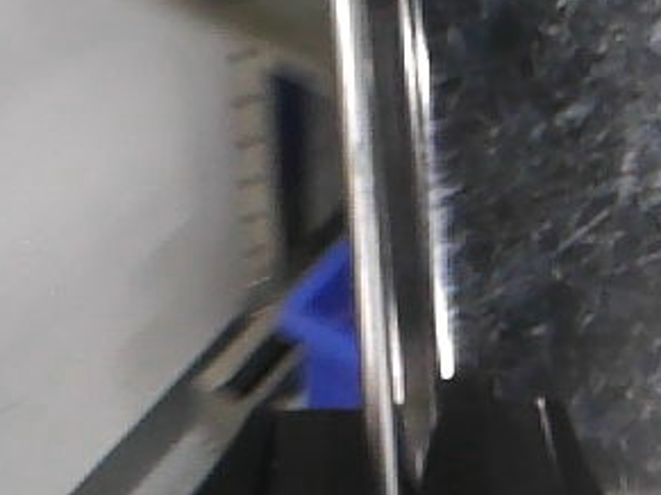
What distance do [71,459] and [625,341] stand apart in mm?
1046

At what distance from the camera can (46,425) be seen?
107.6cm

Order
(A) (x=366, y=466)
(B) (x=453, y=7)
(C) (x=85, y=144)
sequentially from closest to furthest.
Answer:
(A) (x=366, y=466) < (B) (x=453, y=7) < (C) (x=85, y=144)

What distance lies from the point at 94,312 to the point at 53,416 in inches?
4.30

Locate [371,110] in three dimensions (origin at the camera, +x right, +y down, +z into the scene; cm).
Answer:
(0.5, -1.6, 13.1)

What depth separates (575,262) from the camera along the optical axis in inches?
5.97

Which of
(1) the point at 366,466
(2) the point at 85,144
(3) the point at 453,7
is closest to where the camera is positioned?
(1) the point at 366,466

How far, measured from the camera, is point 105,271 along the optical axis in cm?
102.8

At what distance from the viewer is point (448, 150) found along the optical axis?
146 millimetres

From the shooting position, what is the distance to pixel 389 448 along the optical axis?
0.10m

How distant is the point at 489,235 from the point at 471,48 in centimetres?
2.6

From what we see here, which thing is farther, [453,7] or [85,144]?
[85,144]

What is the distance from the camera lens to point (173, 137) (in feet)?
3.34

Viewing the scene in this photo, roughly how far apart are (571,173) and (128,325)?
0.99m

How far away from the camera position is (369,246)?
129 millimetres

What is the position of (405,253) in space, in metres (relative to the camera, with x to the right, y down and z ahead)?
(0.010, 0.001, 0.148)

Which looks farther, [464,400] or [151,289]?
[151,289]

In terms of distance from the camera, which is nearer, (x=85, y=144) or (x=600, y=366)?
(x=600, y=366)

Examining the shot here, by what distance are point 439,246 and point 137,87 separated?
2.705ft

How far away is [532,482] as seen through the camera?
0.10 metres

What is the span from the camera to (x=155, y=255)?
1.09 m

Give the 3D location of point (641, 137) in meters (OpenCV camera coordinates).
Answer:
(0.040, -0.014, 0.144)
